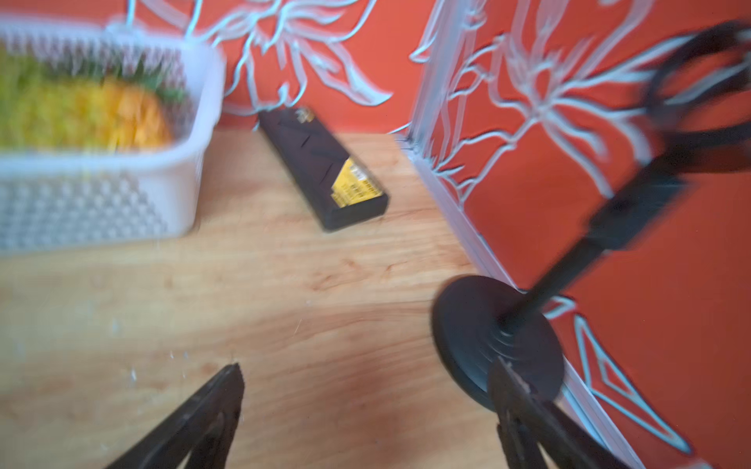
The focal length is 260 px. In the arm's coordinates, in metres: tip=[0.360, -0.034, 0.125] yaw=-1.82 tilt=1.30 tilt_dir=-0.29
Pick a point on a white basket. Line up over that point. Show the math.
White basket: at (74, 199)
Going straight down, the gripper lands at: (340, 447)
Gap right in the image ~ -0.226 m
Gap up in the image ~ 0.127 m
Image right, in the arm's axes = (cos(yaw), sin(yaw)) = (cos(-1.82), sin(-1.82)) = (-0.247, -0.969)
Image up, in the arm's axes = (-sin(yaw), cos(yaw)) = (0.969, -0.247)
Move = gap right * image right + gap up * image up = -0.226 * (-0.247, -0.969) + 0.127 * (0.969, -0.247) = (0.179, 0.188) m
Target = tip + move = (0.360, -0.034) + (0.179, 0.188) = (0.539, 0.154) m
Length of the move = sqrt(0.179**2 + 0.188**2) = 0.260 m
Lined up already (within 0.02 m)? 0.260 >= 0.02, so no
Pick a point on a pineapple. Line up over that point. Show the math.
Pineapple: at (90, 110)
Going straight down, the gripper lands at: (340, 447)
Gap right in the image ~ -0.239 m
Gap up in the image ~ 0.188 m
Image right, in the arm's axes = (cos(yaw), sin(yaw)) = (cos(-1.82), sin(-1.82)) = (-0.247, -0.969)
Image up, in the arm's axes = (-sin(yaw), cos(yaw)) = (0.969, -0.247)
Move = gap right * image right + gap up * image up = -0.239 * (-0.247, -0.969) + 0.188 * (0.969, -0.247) = (0.241, 0.185) m
Target = tip + move = (0.360, -0.034) + (0.241, 0.185) = (0.601, 0.151) m
Length of the move = sqrt(0.241**2 + 0.185**2) = 0.304 m
Lined up already (within 0.02 m)? 0.304 >= 0.02, so no
